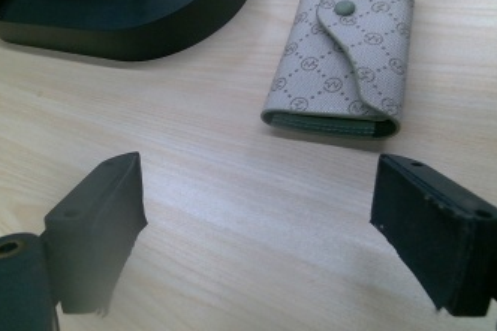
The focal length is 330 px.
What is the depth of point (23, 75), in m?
0.272
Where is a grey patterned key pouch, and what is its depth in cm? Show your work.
Location: (336, 95)
Edge pixels: (288, 44), (407, 57)
Size in the image = √((407 − 288)² + (57 − 44)²) = 120 px
Actual size ≈ 5.9 cm
Depth = focal length × actual size ÷ size in the image = 330 × 5.9 ÷ 120 = 16.2 cm
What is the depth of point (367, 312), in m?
0.123
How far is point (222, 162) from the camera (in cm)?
17.4
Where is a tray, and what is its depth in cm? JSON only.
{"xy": [120, 15], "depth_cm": 27.6}
